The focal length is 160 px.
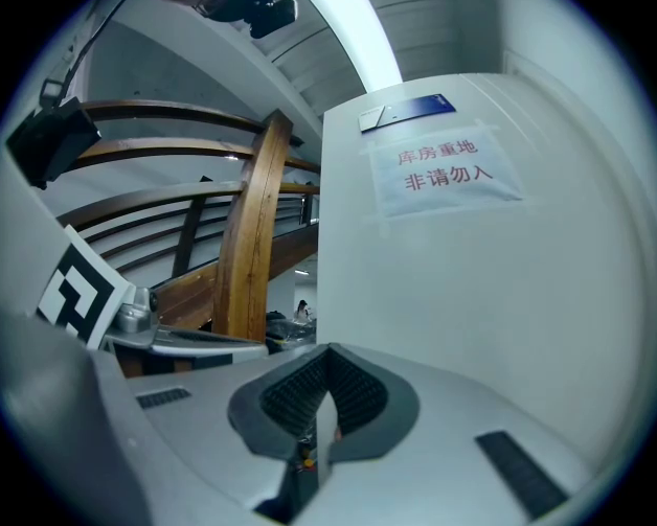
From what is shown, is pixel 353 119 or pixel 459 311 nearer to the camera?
pixel 459 311

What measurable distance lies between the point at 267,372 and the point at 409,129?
52.7 centimetres

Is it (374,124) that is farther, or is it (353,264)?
(374,124)

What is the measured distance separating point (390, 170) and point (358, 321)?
0.33 meters

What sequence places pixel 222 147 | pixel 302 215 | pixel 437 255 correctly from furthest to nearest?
pixel 302 215 → pixel 222 147 → pixel 437 255

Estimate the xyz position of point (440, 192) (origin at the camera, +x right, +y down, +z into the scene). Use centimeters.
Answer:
(21.6, -13.6, 25.3)

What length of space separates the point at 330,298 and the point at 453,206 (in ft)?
0.99

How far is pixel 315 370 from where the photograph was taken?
3.41 inches

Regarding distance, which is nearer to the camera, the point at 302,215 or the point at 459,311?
the point at 459,311

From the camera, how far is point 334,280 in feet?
1.08

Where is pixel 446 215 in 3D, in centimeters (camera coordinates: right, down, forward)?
(21.3, -8.6, 24.2)

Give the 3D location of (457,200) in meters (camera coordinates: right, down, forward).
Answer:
(0.240, -0.118, 0.234)

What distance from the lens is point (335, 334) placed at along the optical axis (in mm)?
302

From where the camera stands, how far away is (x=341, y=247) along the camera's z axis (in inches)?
13.33

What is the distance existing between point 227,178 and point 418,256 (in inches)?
95.40

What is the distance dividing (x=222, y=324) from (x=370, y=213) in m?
0.56

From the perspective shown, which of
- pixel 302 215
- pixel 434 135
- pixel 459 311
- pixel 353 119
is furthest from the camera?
pixel 302 215

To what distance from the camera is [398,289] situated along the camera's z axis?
0.861 feet

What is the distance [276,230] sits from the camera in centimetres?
256.0

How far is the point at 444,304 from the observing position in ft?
0.72

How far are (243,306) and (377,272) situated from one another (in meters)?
0.44

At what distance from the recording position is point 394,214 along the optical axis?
29.3cm

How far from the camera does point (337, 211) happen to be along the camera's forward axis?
14.36 inches
